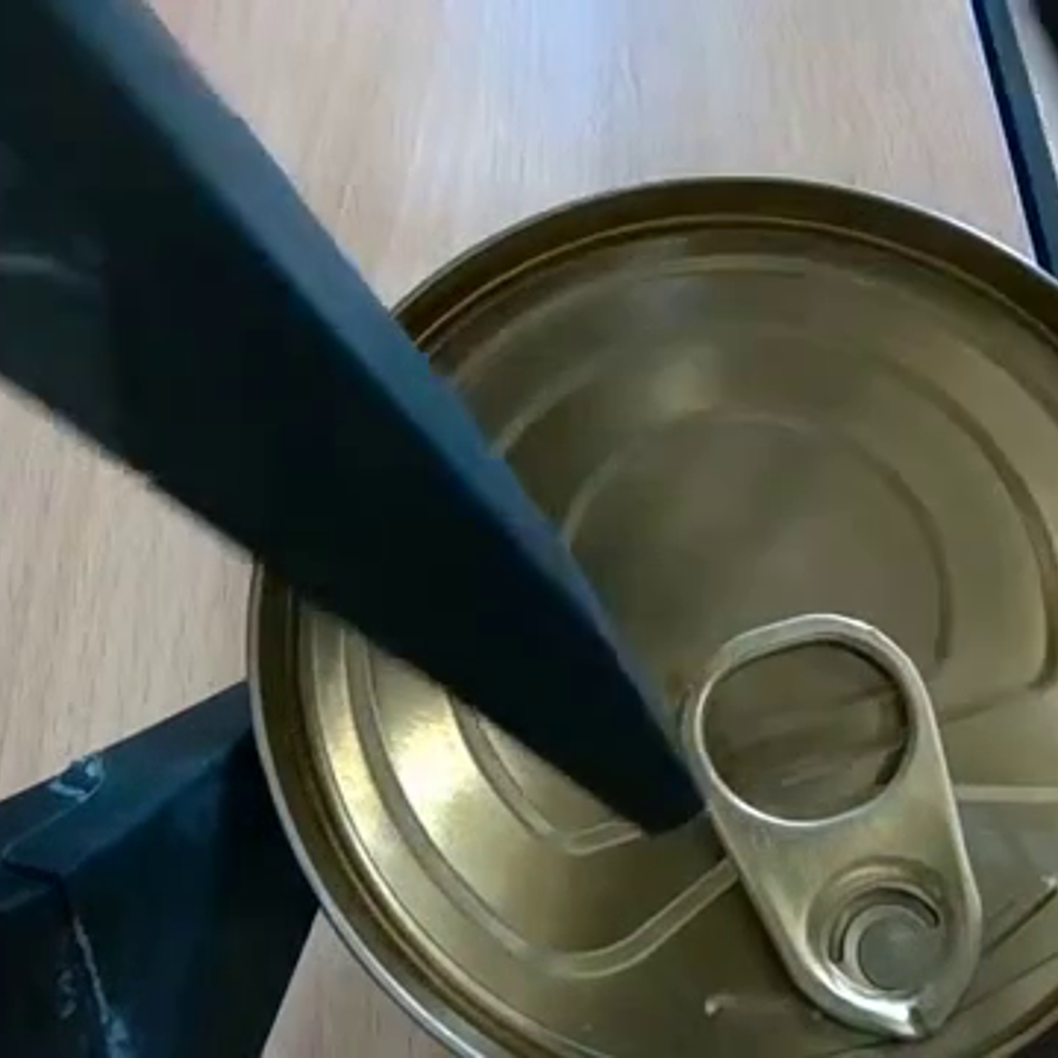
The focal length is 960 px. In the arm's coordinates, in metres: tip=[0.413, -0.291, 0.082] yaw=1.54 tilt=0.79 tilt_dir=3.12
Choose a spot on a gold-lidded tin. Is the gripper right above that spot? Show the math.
Gold-lidded tin: at (818, 415)
Where the gripper would land: (752, 693)
Gap right in the image ≈ 0.005 m
Gap up in the image ≈ 0.016 m
Image right, in the arm's axes = (cos(yaw), sin(yaw)) = (cos(1.54), sin(1.54)) = (0.031, 1.000)
Image up, in the arm's axes = (-sin(yaw), cos(yaw)) = (-1.000, 0.031)
Move = gap right × image right + gap up × image up = 0.005 × (0.031, 1.000) + 0.016 × (-1.000, 0.031) = (-0.016, 0.005) m
New position = tip + move = (0.413, -0.291) + (-0.016, 0.005) = (0.397, -0.286) m
Length of the move = √((-0.016)² + 0.005²) = 0.017 m
Lined up (within 0.02 m)? 0.017 < 0.02, so yes
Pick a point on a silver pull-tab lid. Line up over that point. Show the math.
Silver pull-tab lid: at (856, 877)
Where the gripper would land: (752, 693)
Gap right in the image ≈ 0.005 m
Gap up in the image ≈ -0.023 m
Image right, in the arm's axes = (cos(yaw), sin(yaw)) = (cos(1.54), sin(1.54)) = (0.031, 1.000)
Image up, in the arm's axes = (-sin(yaw), cos(yaw)) = (-1.000, 0.031)
Move = gap right × image right + gap up × image up = 0.005 × (0.031, 1.000) + (-0.023) × (-1.000, 0.031) = (0.023, 0.004) m
New position = tip + move = (0.413, -0.291) + (0.023, 0.004) = (0.436, -0.287) m
Length of the move = √(0.023² + 0.004²) = 0.023 m
Lined up already (within 0.02 m)? 0.023 ≥ 0.02, so no
